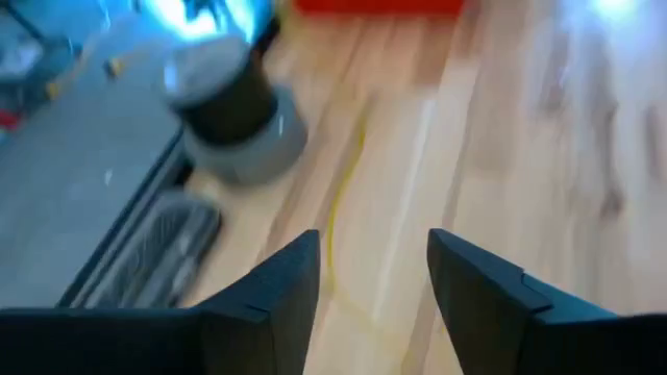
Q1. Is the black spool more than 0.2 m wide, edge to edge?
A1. no

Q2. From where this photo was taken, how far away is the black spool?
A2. 0.304 m, roughly.

